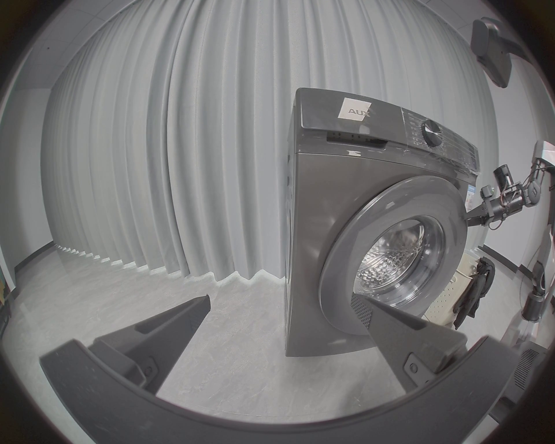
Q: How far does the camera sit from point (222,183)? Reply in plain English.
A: Looks like 78.9 cm.
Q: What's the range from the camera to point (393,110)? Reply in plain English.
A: The depth is 20.1 cm.
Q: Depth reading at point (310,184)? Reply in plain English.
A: That's 25.9 cm.
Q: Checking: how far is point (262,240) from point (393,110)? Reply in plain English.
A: That's roughly 81.9 cm.
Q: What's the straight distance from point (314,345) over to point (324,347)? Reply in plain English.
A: Estimated: 4.6 cm.
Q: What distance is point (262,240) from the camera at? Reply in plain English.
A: Approximately 88.5 cm.
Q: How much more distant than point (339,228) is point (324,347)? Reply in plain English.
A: 15.1 cm.
